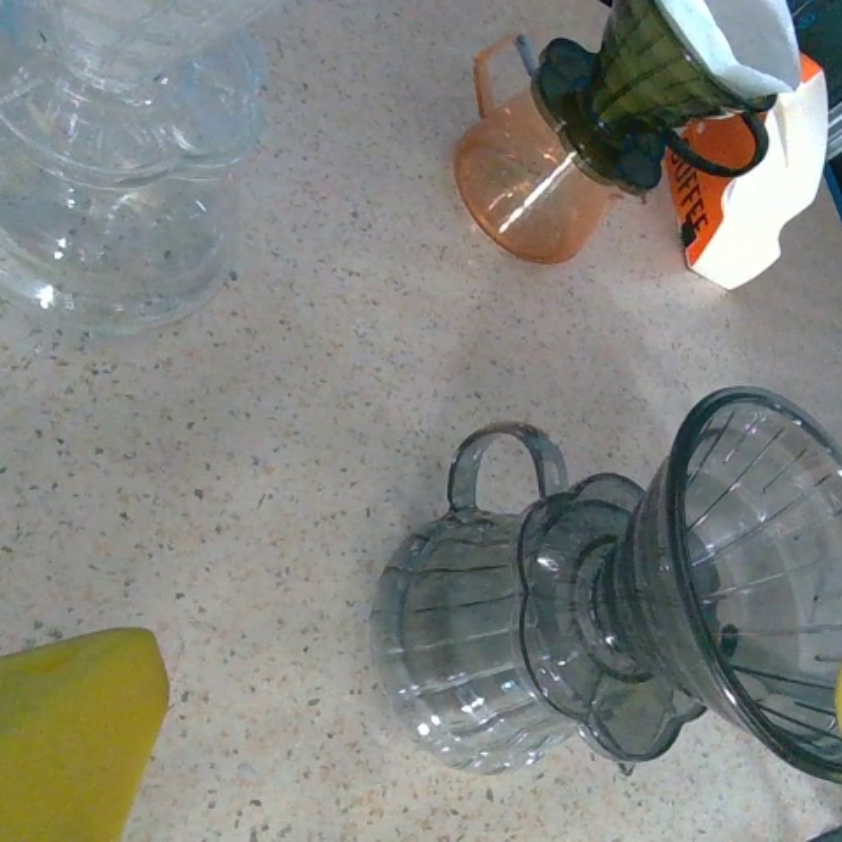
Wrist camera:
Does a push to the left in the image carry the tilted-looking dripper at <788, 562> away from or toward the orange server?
toward
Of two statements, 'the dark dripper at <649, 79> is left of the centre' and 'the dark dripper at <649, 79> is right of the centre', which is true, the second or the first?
the second
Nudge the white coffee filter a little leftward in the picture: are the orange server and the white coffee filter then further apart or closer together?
closer together
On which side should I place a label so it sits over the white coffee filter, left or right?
right
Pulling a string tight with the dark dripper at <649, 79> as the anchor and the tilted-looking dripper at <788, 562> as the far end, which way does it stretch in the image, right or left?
right
